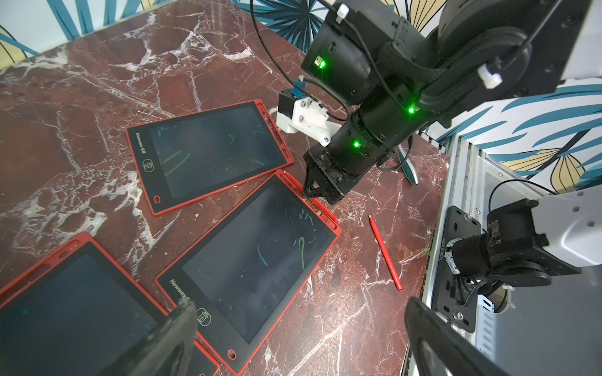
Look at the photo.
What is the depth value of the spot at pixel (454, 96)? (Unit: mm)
145 mm from the camera.

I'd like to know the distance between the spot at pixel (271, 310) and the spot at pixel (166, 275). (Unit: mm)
Roughly 137 mm in a straight line.

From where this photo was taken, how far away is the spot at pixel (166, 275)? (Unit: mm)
Around 258 mm.

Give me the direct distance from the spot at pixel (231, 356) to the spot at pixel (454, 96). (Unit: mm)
322 mm or so.

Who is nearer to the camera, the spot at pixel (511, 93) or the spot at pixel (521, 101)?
That's the spot at pixel (511, 93).

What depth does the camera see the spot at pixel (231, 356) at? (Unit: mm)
The camera is 245 mm from the spot at pixel (231, 356).

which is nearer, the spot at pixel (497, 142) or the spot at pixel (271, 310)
The spot at pixel (271, 310).

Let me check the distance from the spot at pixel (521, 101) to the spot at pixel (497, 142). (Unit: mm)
They're about 101 mm apart.

